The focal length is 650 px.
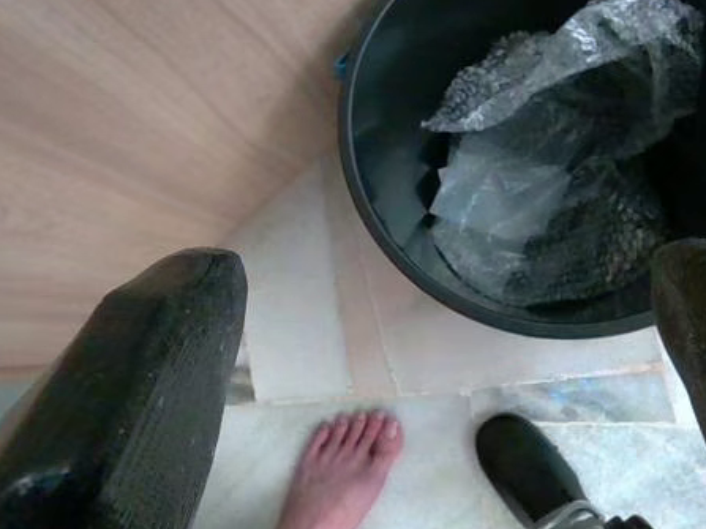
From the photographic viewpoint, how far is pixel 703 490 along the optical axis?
0.58 m

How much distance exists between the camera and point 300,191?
2.302ft

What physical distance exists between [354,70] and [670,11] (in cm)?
21.9

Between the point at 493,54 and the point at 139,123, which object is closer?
the point at 139,123

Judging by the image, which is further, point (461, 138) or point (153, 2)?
point (461, 138)

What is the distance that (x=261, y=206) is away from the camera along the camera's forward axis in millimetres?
633

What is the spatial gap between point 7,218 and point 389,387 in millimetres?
395

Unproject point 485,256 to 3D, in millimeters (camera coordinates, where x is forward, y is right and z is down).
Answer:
(611, 128, -8)

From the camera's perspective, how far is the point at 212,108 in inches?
16.91

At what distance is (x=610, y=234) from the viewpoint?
0.55 m

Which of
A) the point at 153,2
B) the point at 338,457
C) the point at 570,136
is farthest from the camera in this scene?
the point at 338,457

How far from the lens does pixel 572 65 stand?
44.2 cm

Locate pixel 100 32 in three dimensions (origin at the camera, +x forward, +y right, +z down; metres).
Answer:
(0.314, -0.123, -0.114)

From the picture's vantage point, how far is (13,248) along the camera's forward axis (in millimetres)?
414

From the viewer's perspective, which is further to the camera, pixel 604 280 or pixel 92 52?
pixel 604 280

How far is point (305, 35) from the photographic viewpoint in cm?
42.9

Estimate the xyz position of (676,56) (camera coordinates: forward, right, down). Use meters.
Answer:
(0.424, 0.227, -0.146)

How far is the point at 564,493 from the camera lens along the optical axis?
57.5 cm

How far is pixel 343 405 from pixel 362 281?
0.13m

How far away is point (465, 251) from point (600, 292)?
0.13 metres

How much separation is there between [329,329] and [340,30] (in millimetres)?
330

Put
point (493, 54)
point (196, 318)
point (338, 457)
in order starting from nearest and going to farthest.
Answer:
1. point (196, 318)
2. point (493, 54)
3. point (338, 457)

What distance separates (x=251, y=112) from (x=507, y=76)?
0.20 meters
